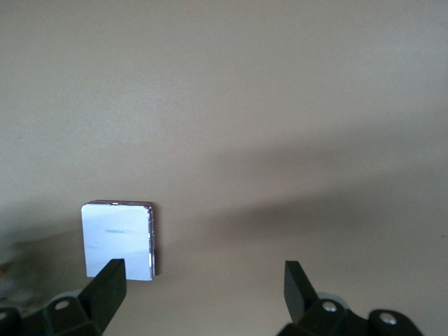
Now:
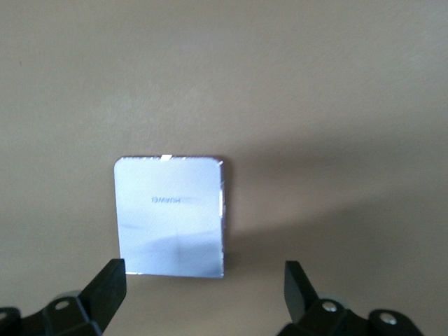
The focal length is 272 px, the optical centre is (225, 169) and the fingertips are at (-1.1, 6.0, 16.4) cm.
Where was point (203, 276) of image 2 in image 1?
[139, 279]
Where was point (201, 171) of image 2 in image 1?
[136, 214]
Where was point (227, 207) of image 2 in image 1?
[155, 234]
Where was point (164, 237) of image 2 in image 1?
[114, 254]
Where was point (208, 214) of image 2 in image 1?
[141, 241]
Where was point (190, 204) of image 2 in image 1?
[130, 234]
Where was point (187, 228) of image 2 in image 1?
[128, 249]
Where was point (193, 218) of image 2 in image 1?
[131, 243]
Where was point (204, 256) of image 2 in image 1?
[139, 266]
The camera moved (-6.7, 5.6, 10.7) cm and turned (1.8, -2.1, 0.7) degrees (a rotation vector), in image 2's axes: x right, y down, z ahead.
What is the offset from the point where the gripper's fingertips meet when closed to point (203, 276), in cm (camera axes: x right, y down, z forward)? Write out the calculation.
In image 1: (139, 279)
Lens distortion: small
Without the rotation = (139, 279) rotated by (-1.8, 2.1, -0.7) degrees = (150, 289)
Shift in x = 150 - 203 = -53 px
Pixels from centre = 150 - 225 = -75 px
Depth = (focal length · move right - pixels from centre · move ahead) / shift = (272 · (-6.7) - (-75) · 10.7) / (-53) = (-1822.4 - (-802.5)) / (-53) = -1019.9 / (-53) = 19.2 cm
Right of the camera = (x - centre x) · depth / focal length = (203 - 225) · 19.2 / 272 = -1.6 cm
Down from the camera = (y - centre y) · depth / focal length = (276 - 169) · 19.2 / 272 = 7.6 cm
Offset = (right, down, depth) - fingertips = (-1.6, 7.6, 19.2) - (-1.1, 6.0, 16.4) = (-0.5, 1.6, 2.8) cm
Between the fingers? no
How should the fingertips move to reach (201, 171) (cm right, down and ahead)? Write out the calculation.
In image 1: (136, 214)
Lens distortion: small
Without the rotation = (136, 214) rotated by (-1.8, 2.1, -0.7) degrees = (147, 223)
Shift in x = 147 - 201 = -54 px
Pixels from centre = 147 - 225 = -78 px
Depth = (focal length · move right - pixels from centre · move ahead) / shift = (272 · (-6.7) - (-78) · 10.7) / (-54) = (-1822.4 - (-834.6)) / (-54) = -987.8 / (-54) = 18.3 cm
Right of the camera = (x - centre x) · depth / focal length = (201 - 225) · 18.3 / 272 = -1.6 cm
Down from the camera = (y - centre y) · depth / focal length = (171 - 169) · 18.3 / 272 = 0.1 cm
Offset = (right, down, depth) - fingertips = (-1.6, 0.1, 18.3) - (-1.1, 6.0, 16.4) = (-0.5, -5.9, 1.9) cm
Between the fingers? no
